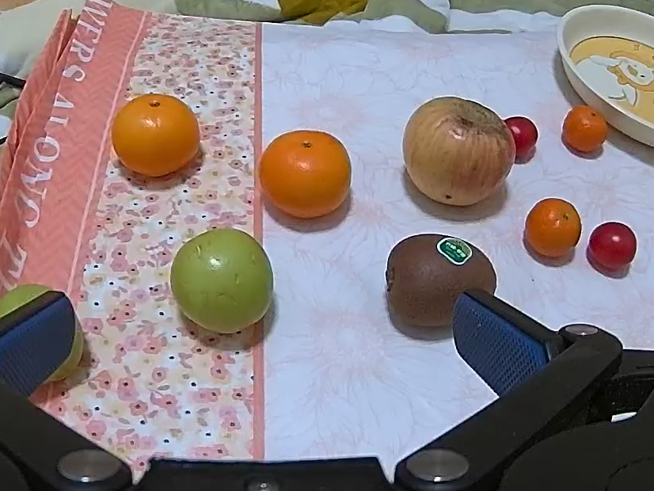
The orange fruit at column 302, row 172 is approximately 6 centimetres in width.
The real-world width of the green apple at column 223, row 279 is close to 5 centimetres.
